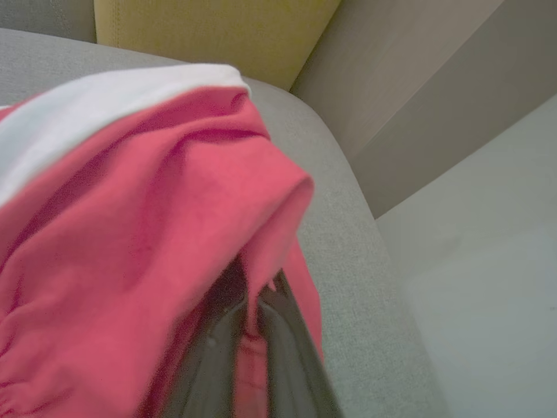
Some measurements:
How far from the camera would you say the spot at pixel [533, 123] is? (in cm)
Close to 46.4 centimeters.
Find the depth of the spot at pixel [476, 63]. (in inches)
The camera is 13.2 inches from the spot at pixel [476, 63].
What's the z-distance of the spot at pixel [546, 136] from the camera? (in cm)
It's roughly 45.1 centimeters from the lens.
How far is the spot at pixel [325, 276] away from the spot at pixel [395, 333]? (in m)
I get 0.076 meters.
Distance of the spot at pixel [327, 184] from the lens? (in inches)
Close to 12.9 inches.
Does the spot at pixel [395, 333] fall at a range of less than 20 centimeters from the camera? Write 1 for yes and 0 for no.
0
